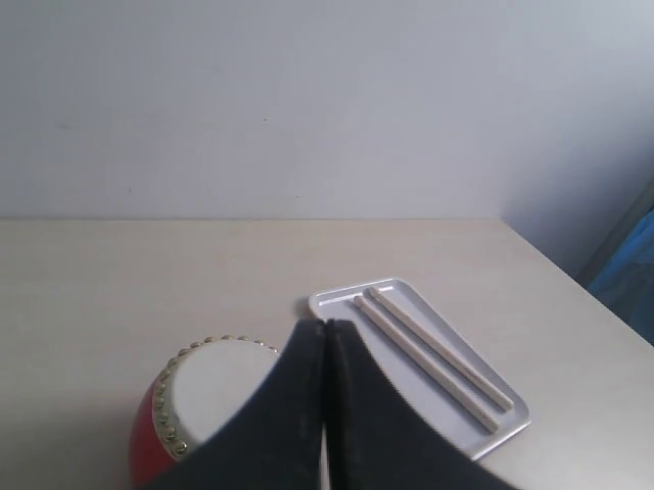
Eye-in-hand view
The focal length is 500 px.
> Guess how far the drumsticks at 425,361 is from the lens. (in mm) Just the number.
618
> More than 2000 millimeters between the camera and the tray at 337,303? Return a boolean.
False
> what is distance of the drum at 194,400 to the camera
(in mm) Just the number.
350
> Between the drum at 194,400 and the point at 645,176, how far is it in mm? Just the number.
1361
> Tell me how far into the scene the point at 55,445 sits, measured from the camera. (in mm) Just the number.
400
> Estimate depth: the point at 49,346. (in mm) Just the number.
472
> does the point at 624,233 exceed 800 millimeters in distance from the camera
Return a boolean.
True
